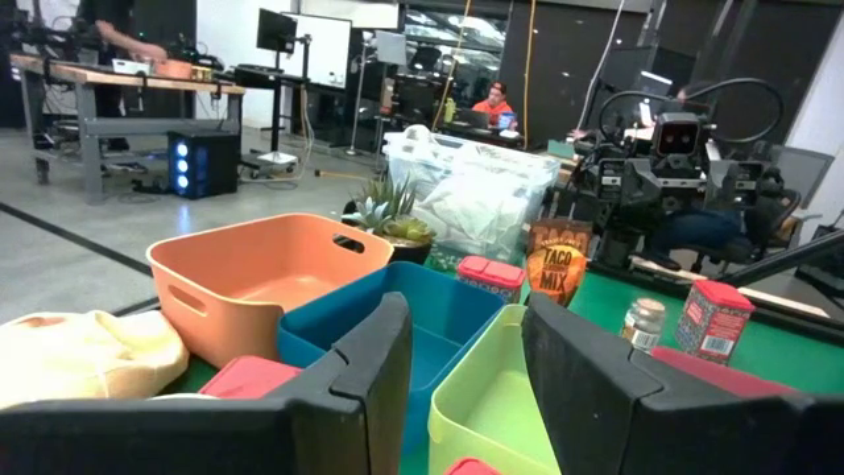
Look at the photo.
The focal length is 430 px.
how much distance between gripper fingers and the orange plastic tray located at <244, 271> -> 40.5 cm
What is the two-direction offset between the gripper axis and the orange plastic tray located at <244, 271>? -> 20.6 cm to the left and 13.1 cm down
